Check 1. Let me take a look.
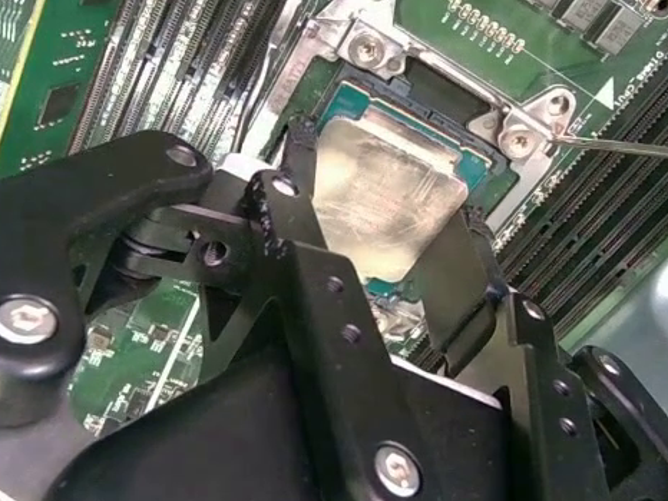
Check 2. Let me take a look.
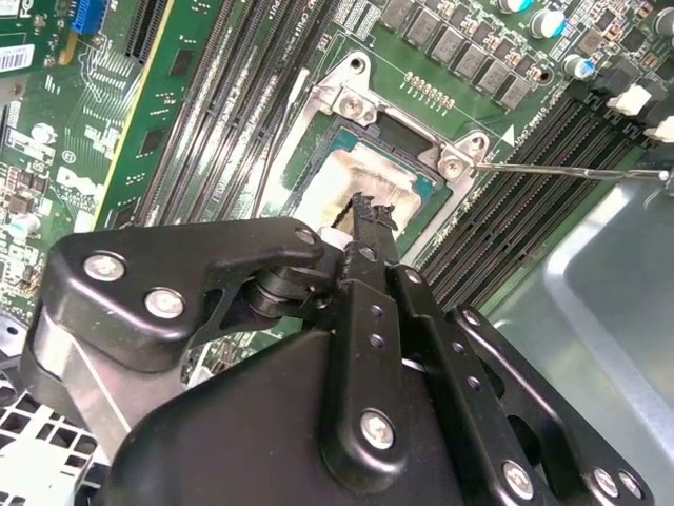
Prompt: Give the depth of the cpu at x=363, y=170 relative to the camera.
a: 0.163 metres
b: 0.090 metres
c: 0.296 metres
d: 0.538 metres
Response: a

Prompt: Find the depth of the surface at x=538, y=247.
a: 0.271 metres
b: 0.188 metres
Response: b

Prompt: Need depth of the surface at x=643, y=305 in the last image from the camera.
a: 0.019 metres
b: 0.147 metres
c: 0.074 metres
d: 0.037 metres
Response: b

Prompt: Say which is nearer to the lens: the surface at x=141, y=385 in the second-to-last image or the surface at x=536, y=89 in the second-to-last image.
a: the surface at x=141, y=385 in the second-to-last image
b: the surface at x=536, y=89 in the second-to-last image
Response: b

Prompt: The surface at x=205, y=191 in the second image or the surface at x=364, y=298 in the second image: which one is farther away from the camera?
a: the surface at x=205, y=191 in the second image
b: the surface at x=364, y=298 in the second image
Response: a

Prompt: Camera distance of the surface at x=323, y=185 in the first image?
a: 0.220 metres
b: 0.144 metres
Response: b

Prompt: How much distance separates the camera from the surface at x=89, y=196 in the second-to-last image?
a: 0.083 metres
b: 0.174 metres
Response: a

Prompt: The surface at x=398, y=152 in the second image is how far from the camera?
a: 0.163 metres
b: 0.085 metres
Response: a

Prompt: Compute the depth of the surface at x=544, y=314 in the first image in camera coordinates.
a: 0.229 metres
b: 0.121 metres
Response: b

